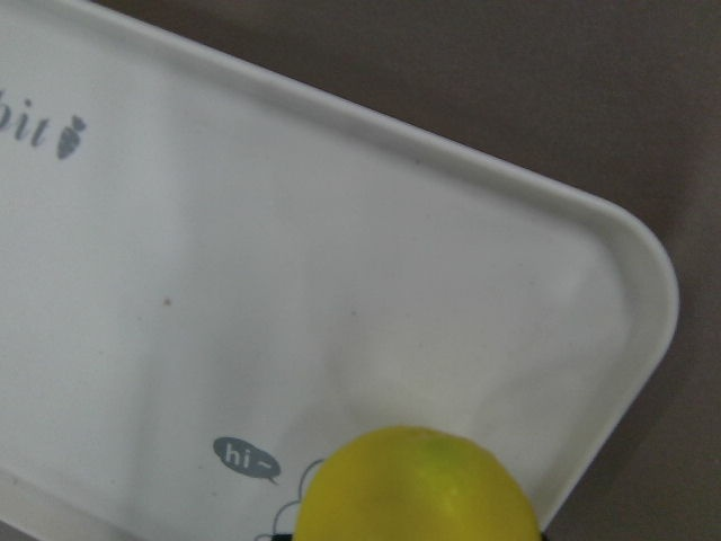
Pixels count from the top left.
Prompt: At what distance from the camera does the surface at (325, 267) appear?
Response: The surface at (325, 267) has a depth from the camera of 17 centimetres.

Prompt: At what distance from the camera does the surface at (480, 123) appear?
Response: The surface at (480, 123) has a depth from the camera of 15 centimetres.

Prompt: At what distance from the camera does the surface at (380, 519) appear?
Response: The surface at (380, 519) has a depth from the camera of 12 centimetres.

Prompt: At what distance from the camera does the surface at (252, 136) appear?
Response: The surface at (252, 136) has a depth from the camera of 16 centimetres.

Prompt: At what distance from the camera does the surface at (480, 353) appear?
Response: The surface at (480, 353) has a depth from the camera of 17 centimetres.

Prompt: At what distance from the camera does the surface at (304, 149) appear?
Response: The surface at (304, 149) has a depth from the camera of 16 centimetres.

